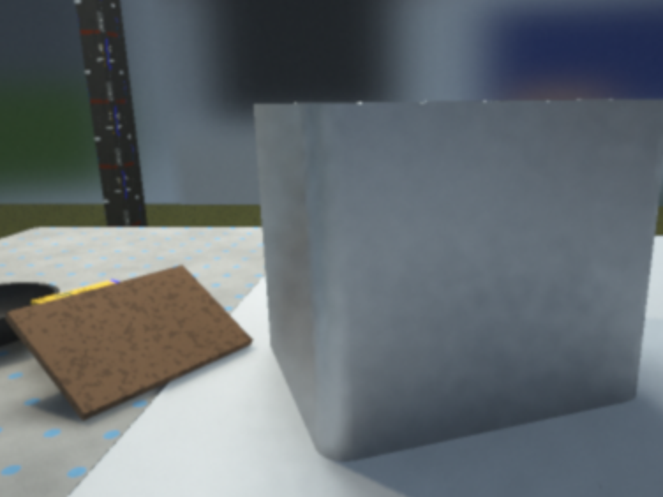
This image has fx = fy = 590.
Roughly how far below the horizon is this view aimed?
14 degrees
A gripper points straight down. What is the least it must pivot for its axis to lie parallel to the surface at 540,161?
0 degrees
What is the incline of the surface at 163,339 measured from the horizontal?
32 degrees
